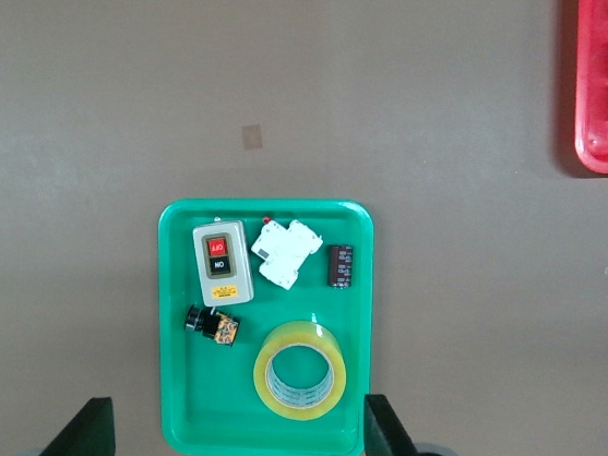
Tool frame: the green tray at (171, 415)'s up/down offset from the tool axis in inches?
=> Move 7.6 in down.
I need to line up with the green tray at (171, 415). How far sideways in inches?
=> Should be 4.5 in to the left.
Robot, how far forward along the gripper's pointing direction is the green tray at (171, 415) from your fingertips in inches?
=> I'd say 14.5 in.
